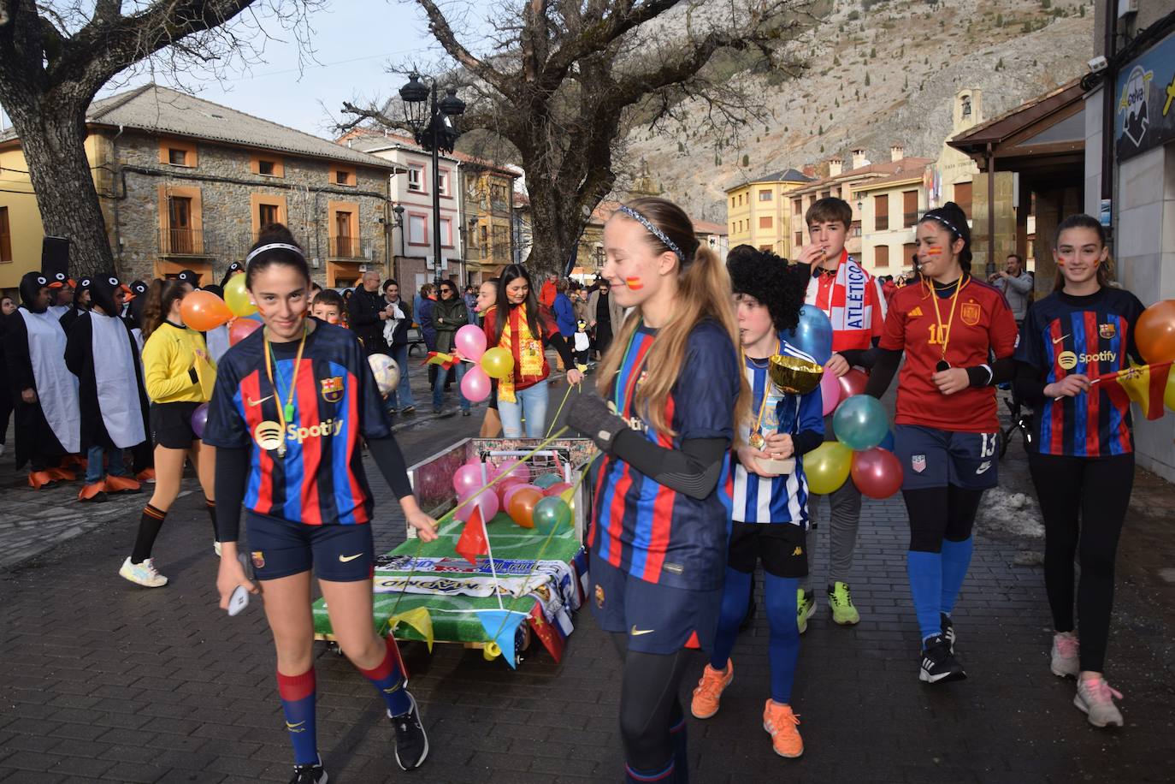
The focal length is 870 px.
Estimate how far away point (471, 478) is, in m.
6.477
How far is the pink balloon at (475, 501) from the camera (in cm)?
639.5
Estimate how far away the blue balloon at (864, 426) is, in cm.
400.8
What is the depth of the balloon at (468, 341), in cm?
724.6
